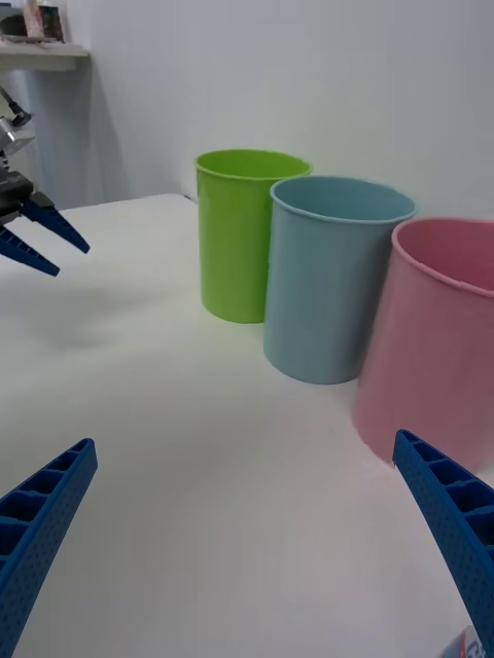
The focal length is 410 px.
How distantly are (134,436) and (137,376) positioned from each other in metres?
0.097

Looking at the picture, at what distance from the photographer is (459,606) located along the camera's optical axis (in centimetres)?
31.6

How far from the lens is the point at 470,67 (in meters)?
0.461

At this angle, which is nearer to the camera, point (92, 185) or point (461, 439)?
point (461, 439)

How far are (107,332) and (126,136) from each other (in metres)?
1.023

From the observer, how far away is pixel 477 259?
41.1 cm

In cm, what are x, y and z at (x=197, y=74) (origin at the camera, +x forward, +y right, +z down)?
(91.0, -10.4, -58.7)

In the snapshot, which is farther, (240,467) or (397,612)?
(240,467)

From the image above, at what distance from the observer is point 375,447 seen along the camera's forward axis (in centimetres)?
43.0

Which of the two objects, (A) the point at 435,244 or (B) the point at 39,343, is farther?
(B) the point at 39,343

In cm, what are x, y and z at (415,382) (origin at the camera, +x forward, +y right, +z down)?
(36.0, 15.4, 4.5)

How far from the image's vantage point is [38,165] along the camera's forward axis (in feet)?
8.928

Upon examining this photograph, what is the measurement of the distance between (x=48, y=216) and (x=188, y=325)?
0.792 ft

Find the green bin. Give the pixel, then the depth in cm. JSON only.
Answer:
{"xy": [248, 236], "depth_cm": 53.9}

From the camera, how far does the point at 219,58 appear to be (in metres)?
0.826

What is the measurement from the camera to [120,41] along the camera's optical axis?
1173 millimetres

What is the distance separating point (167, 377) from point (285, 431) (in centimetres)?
16.7

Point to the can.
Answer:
(468,646)

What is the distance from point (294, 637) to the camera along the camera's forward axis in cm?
29.5
